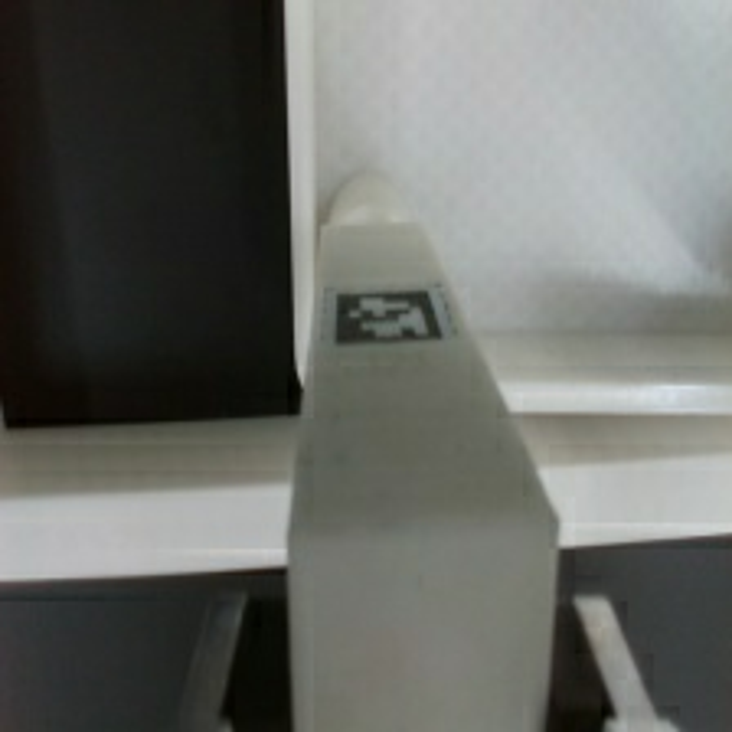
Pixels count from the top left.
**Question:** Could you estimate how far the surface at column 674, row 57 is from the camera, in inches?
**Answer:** Its depth is about 7.3 in.

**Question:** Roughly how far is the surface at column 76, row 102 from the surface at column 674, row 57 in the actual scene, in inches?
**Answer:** roughly 8.4 in

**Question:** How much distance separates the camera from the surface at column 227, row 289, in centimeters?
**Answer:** Its depth is about 20.2 cm.

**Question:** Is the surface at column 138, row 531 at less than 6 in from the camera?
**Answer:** no

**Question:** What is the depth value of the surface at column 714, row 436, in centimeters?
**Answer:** Around 19.3 cm.

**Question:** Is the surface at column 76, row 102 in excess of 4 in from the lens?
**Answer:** yes

